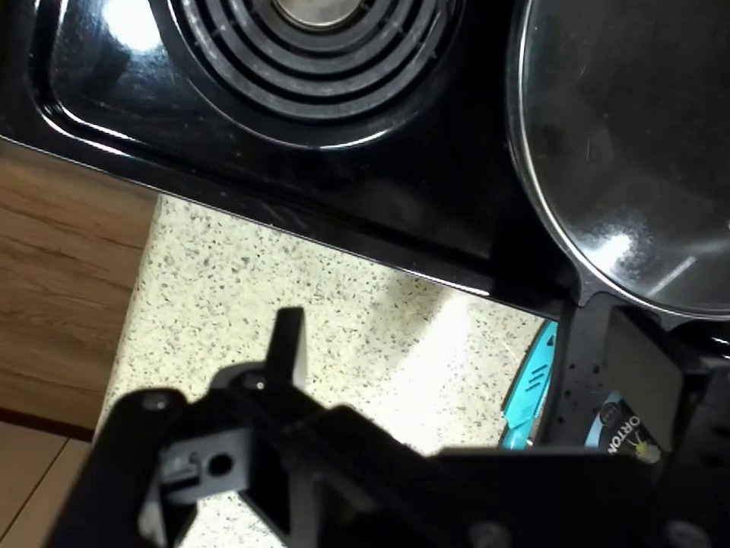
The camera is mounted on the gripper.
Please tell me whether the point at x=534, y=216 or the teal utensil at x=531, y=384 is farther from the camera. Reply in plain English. The teal utensil at x=531, y=384.
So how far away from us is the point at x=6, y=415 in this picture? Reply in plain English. It's 1.336 m away.
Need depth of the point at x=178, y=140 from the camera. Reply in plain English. I'd estimate 0.322 m.
